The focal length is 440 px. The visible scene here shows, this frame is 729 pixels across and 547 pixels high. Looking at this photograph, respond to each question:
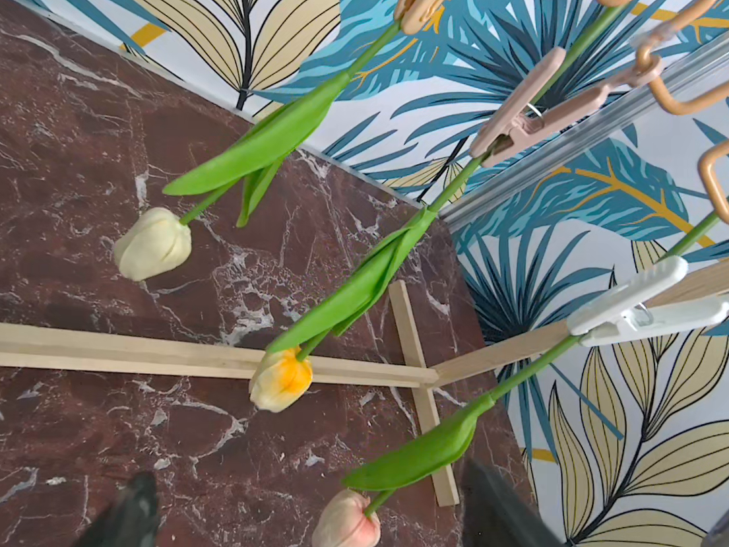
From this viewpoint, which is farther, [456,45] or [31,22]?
[456,45]

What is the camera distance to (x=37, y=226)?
324 millimetres

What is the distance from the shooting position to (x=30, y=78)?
36.1 centimetres

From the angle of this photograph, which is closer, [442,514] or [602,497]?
[442,514]

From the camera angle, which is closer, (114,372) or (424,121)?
(114,372)

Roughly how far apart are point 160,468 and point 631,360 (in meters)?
0.696

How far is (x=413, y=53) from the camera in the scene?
0.605 meters

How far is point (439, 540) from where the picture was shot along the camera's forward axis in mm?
551

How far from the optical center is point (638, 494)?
0.720m

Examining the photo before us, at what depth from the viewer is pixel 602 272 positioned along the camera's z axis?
79.6 cm

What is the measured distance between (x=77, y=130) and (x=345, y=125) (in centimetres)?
40.2

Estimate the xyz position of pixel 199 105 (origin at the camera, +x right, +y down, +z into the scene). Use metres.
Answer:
(-0.206, -0.196, 0.516)

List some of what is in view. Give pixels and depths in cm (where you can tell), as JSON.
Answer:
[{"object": "white clip", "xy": [634, 308]}, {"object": "pink tulip", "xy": [346, 528]}, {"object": "orange-yellow tulip", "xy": [282, 380]}, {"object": "cream tulip", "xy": [154, 253], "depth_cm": 24.3}]

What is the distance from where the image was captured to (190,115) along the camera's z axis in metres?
0.500

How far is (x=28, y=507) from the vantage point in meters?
0.266

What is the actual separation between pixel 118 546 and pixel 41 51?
0.475 meters

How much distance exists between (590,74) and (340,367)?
60.3 centimetres

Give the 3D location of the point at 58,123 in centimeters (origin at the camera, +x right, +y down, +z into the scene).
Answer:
(-28.0, -12.8, 36.5)
